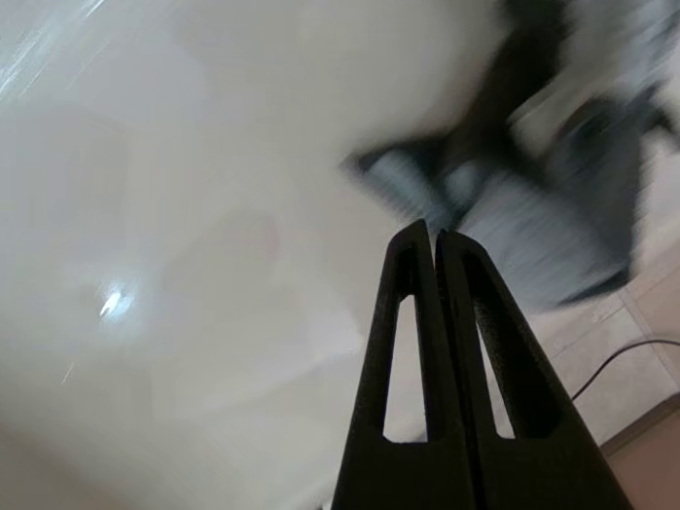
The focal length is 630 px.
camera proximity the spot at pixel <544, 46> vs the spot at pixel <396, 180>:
the spot at pixel <544, 46>
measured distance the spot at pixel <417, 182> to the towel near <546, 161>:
0.047 meters
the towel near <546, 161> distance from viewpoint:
0.186 meters
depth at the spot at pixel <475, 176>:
0.198 meters
